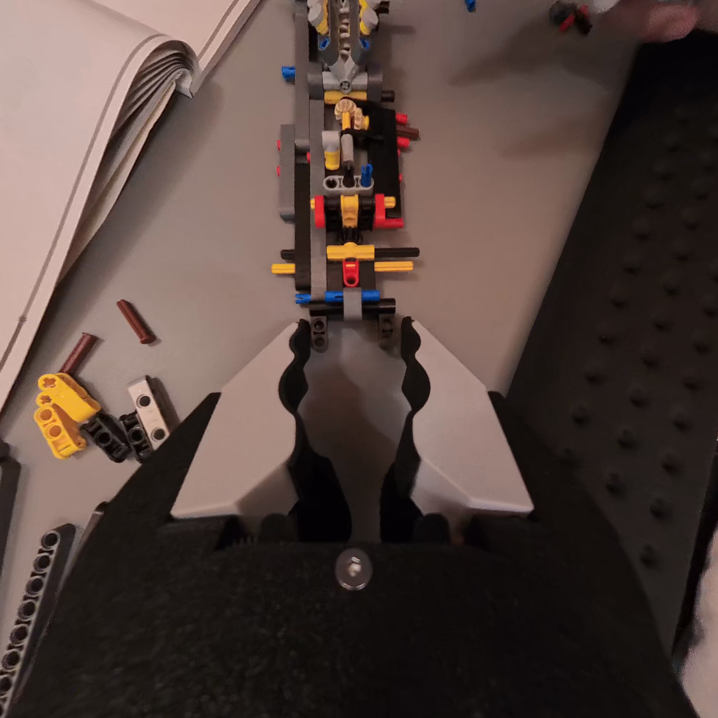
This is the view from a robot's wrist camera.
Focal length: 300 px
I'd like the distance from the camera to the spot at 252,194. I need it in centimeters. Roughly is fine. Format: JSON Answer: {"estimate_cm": 16}
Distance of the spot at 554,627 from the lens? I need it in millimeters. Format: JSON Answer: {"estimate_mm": 43}
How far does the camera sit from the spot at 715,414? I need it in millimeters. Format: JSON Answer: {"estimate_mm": 147}
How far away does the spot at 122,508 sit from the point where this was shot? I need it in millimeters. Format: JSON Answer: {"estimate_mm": 62}
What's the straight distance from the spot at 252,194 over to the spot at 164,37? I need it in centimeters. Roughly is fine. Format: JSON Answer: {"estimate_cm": 7}
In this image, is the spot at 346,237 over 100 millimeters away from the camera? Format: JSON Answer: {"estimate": true}
